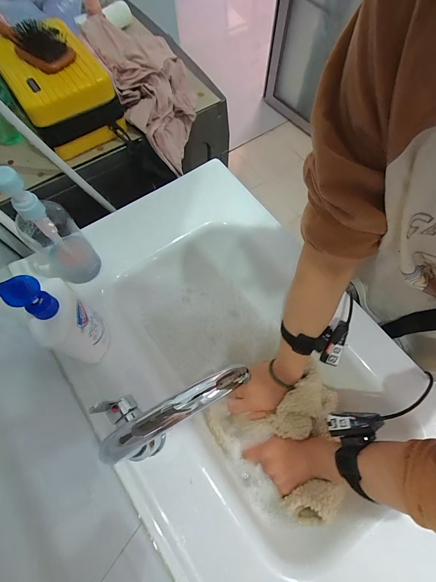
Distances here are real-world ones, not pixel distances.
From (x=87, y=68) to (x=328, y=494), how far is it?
2.510 ft

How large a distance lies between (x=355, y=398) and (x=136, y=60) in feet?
2.45

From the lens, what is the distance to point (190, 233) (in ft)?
1.85

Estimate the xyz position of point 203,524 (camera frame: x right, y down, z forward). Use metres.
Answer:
(-0.021, 0.355, 0.410)

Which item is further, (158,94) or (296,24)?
(296,24)

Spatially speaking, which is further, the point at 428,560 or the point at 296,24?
the point at 296,24

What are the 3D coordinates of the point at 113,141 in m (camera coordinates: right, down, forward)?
(-0.204, -0.290, 0.571)

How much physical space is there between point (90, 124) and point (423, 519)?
721 millimetres

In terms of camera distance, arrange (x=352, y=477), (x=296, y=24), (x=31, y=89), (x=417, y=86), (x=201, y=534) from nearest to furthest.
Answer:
(x=417, y=86) < (x=352, y=477) < (x=201, y=534) < (x=31, y=89) < (x=296, y=24)

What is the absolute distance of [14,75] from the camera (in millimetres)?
498

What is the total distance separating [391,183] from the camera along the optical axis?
8.71 inches

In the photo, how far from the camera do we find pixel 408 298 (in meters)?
0.44

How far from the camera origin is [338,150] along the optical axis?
0.23 m

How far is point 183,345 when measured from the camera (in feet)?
1.82

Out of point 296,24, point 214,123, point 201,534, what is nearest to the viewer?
point 201,534

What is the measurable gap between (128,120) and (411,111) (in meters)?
0.53

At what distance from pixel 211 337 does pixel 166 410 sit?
342 millimetres

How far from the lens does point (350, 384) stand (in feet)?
1.55

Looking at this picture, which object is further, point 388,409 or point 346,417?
point 388,409

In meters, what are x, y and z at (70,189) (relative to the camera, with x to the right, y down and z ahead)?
(-0.283, -0.192, 0.559)

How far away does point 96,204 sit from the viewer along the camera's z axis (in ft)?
1.98

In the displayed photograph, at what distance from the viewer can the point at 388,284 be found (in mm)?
470

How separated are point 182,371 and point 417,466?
0.38 meters
